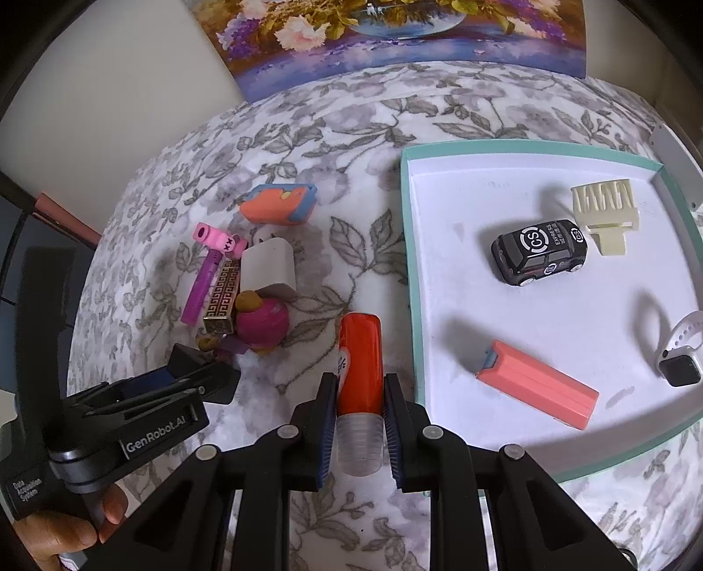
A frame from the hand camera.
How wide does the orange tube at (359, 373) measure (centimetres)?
1.8 centimetres

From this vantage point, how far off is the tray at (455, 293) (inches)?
6.5 inches

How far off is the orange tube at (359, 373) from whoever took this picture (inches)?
4.1 inches

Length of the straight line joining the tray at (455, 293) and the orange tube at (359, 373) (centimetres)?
9.3 centimetres

